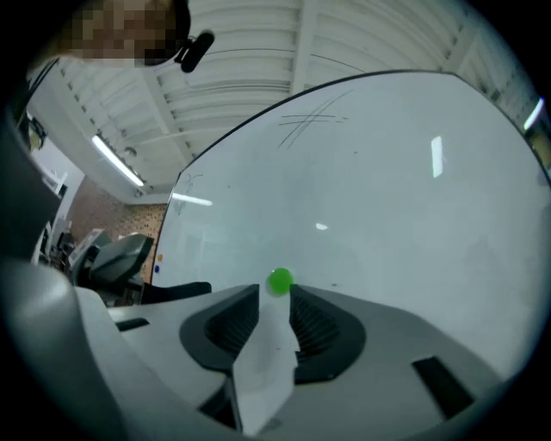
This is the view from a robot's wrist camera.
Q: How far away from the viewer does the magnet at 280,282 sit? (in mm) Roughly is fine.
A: 146
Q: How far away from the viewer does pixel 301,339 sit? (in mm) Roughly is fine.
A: 74
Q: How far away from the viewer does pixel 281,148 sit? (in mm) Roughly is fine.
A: 231
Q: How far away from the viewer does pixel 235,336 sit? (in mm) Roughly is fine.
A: 68
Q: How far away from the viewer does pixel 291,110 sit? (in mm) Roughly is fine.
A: 270
